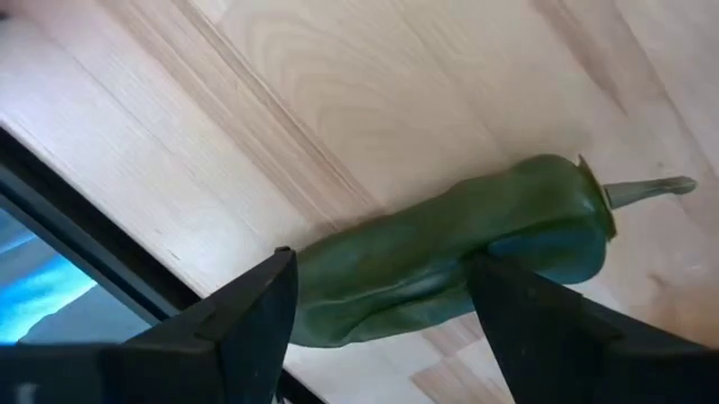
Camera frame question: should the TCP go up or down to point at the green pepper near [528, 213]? up
